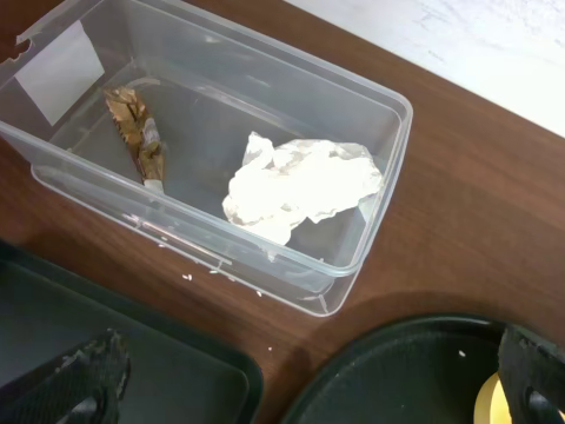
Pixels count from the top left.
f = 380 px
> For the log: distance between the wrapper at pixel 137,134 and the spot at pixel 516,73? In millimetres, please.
Approximately 456 millimetres.
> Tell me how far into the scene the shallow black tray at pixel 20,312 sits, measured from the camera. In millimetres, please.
I'd say 329 millimetres.
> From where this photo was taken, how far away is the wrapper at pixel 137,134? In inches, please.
Its depth is about 15.5 inches.
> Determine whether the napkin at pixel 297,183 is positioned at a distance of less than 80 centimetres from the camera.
yes
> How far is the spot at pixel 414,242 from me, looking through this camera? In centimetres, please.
Around 39.5 centimetres.
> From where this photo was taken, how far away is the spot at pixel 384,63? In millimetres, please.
514 millimetres from the camera.
